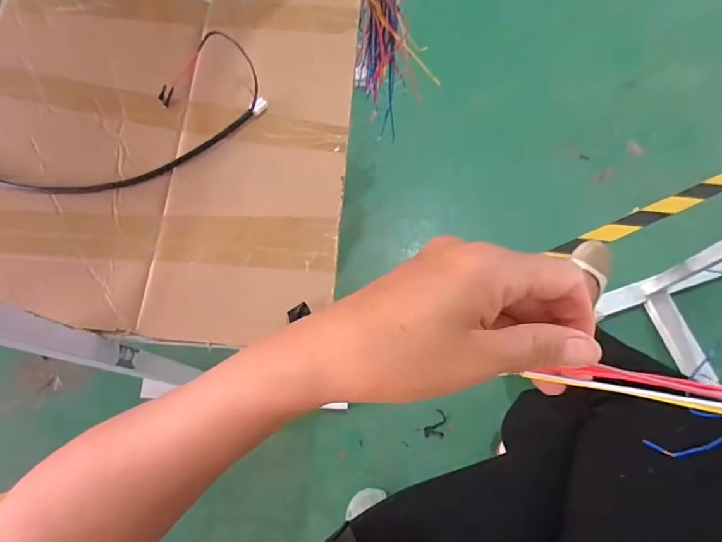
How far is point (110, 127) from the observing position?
51.4cm

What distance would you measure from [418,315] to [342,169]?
1.133 ft

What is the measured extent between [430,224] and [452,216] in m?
0.066

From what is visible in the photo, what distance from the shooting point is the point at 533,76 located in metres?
1.083

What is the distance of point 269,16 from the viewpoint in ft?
1.818

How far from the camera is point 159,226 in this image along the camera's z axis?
476 mm

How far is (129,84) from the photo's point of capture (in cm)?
53.0

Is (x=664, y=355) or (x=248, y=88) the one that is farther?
(x=664, y=355)

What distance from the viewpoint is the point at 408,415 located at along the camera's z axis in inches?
37.84

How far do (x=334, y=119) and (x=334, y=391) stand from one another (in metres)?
0.399

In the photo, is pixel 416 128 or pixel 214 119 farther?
pixel 416 128

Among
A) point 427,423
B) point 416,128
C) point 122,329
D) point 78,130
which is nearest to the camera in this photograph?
point 122,329

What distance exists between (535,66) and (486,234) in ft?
1.316

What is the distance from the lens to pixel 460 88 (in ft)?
3.585

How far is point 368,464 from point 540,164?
82.2 centimetres

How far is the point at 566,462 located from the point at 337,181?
392 mm

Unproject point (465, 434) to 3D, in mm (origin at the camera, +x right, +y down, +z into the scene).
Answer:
(225, 355, 954)

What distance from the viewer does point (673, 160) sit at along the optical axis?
1.148 metres

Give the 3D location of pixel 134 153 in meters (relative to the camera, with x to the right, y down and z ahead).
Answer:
(-0.270, -0.140, 0.508)

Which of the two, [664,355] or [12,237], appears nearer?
[12,237]

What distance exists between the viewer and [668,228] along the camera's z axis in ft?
3.621

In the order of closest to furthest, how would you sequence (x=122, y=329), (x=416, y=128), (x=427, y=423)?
(x=122, y=329) → (x=427, y=423) → (x=416, y=128)

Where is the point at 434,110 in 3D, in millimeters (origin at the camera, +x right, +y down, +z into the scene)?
(173, -386, 1092)
